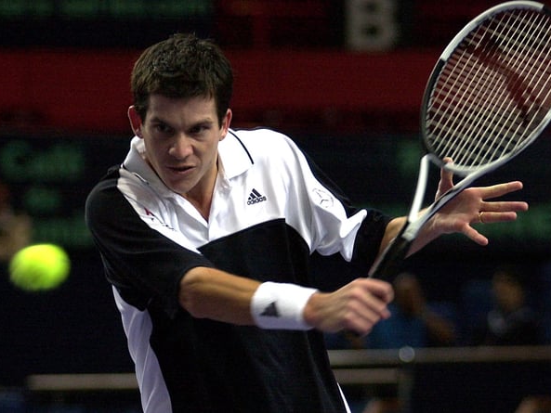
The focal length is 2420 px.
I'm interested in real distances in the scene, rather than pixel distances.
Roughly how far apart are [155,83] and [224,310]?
27.8 inches

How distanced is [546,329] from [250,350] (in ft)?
38.9

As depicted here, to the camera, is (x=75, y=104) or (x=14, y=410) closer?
(x=14, y=410)

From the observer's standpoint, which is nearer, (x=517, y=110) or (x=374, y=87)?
(x=517, y=110)

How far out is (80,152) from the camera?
18.6 meters

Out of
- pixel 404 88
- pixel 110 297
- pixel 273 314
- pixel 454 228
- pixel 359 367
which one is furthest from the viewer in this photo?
pixel 404 88

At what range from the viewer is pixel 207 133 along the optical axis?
6.76 meters

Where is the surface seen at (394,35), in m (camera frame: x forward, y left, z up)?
(22.73, -1.12, 1.61)

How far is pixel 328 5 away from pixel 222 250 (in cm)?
1614

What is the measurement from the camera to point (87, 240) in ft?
62.0

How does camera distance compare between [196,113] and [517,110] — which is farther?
[517,110]

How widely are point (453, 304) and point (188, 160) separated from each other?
41.1ft

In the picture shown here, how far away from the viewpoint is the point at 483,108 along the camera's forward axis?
8.67 meters

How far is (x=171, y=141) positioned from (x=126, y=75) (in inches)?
609

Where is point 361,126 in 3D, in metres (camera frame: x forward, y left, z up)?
(22.03, -0.79, 0.73)

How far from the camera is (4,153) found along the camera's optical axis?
18407mm

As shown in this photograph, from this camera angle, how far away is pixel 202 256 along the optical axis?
6.72 m

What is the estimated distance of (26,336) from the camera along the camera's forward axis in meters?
16.7

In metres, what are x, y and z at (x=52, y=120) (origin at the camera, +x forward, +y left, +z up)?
(22.08, 2.04, 0.79)

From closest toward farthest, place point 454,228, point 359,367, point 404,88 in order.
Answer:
point 454,228
point 359,367
point 404,88

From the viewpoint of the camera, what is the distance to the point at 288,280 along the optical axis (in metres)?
7.16

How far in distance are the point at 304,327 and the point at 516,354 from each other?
7.69 metres

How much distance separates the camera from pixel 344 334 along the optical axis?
55.6 ft
